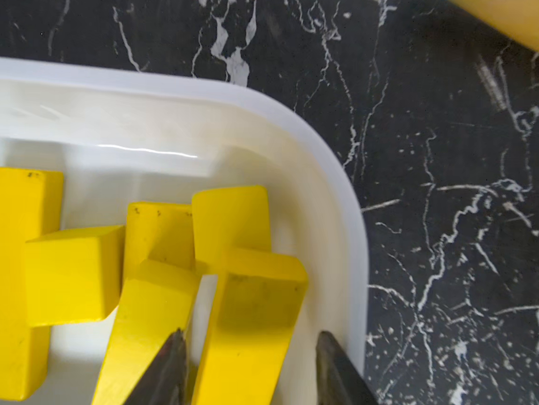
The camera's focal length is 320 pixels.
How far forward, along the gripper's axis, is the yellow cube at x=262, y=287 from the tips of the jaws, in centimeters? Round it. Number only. 2
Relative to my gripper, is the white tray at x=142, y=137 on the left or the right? left
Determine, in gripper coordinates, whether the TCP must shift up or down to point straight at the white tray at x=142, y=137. up
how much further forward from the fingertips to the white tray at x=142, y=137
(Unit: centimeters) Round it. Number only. 7
